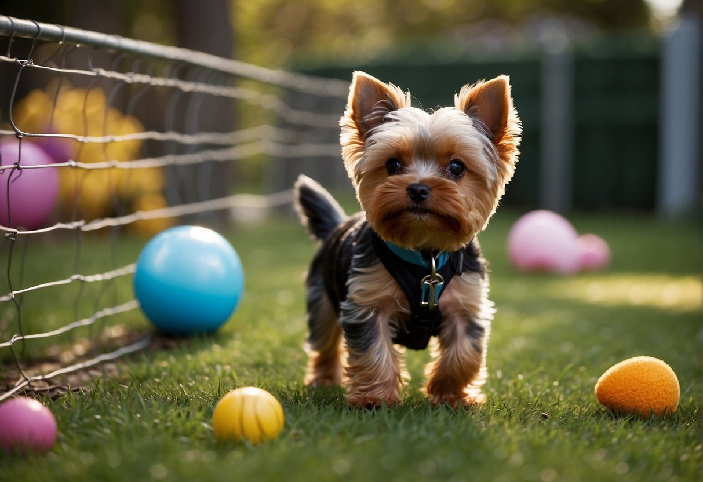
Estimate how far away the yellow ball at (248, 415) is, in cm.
308.0
